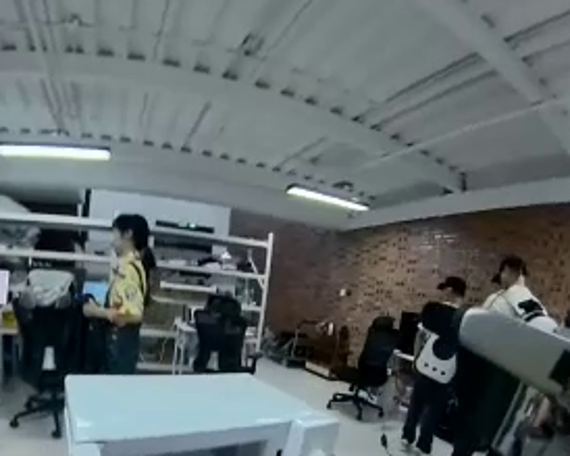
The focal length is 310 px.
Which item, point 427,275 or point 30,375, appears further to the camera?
point 427,275

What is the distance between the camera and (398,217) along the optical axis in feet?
14.05

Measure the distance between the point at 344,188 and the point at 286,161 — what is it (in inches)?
39.52

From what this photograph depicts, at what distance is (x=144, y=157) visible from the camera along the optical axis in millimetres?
3389

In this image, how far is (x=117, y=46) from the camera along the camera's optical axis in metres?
2.00

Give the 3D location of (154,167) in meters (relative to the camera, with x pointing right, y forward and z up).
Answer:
(-1.446, 3.572, 0.765)

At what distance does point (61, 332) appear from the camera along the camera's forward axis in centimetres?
147.7

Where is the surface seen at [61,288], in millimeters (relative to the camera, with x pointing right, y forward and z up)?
(-1258, 1482, -279)

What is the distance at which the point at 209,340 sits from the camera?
236.3 centimetres

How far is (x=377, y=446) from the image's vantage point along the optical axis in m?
2.33

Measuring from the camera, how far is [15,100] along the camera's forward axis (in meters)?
2.17

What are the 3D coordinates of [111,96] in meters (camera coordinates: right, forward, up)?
(-1.361, 2.480, 1.211)

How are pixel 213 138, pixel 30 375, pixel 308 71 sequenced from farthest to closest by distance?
pixel 213 138 → pixel 308 71 → pixel 30 375

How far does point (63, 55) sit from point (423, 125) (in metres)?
2.94

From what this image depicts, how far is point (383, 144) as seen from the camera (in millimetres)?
3252

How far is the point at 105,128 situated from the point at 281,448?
335.9 centimetres

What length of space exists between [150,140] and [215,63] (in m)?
1.35

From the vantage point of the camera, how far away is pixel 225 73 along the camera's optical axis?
2.44 m

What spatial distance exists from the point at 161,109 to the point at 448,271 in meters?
3.36

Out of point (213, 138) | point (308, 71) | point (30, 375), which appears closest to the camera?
point (30, 375)

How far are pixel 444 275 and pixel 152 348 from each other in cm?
340.8

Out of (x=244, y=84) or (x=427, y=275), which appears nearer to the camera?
(x=244, y=84)

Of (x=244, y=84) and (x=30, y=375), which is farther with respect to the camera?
(x=244, y=84)
